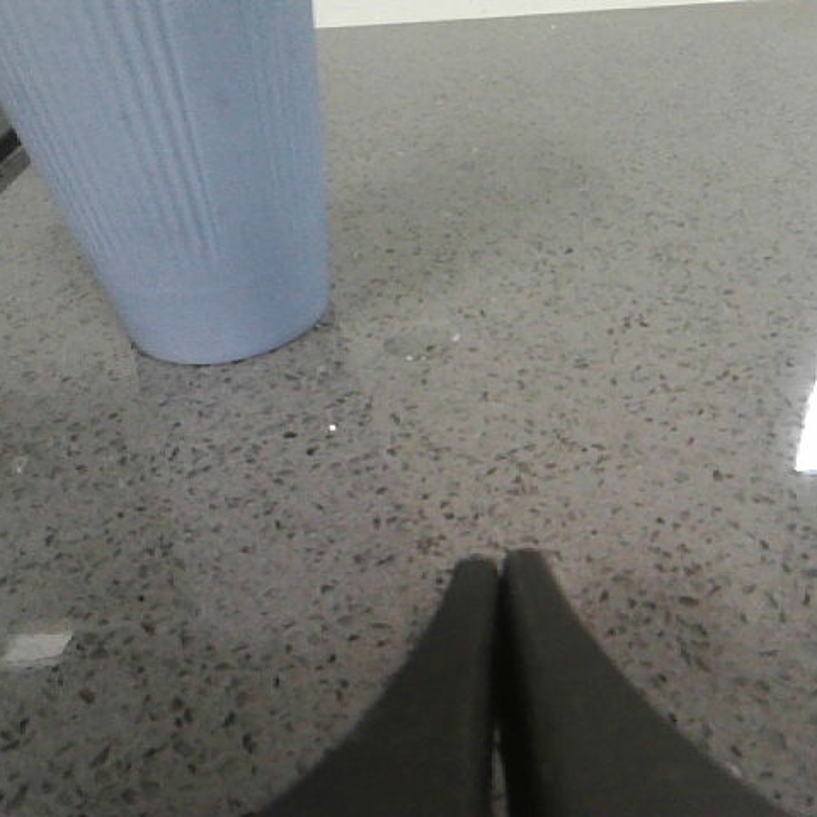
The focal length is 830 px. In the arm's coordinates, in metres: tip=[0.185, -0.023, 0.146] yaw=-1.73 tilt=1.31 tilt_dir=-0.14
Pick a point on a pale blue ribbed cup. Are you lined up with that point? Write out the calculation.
Pale blue ribbed cup: at (174, 162)
Spot straight below the gripper: (520, 745)
Offset right in the image ≈ -0.069 m
Offset up in the image ≈ 0.104 m
Image right, in the arm's axes = (cos(yaw), sin(yaw)) = (cos(-1.73), sin(-1.73)) = (-0.159, -0.987)
Image up, in the arm's axes = (-sin(yaw), cos(yaw)) = (0.987, -0.159)
Move = offset right × image right + offset up × image up = -0.069 × (-0.159, -0.987) + 0.104 × (0.987, -0.159) = (0.114, 0.052) m
Target = tip + move = (0.185, -0.023) + (0.114, 0.052) = (0.299, 0.029) m
Length of the move = √(0.114² + 0.052²) = 0.125 m
Lined up (within 0.02 m)? 0.125 ≥ 0.02, so no
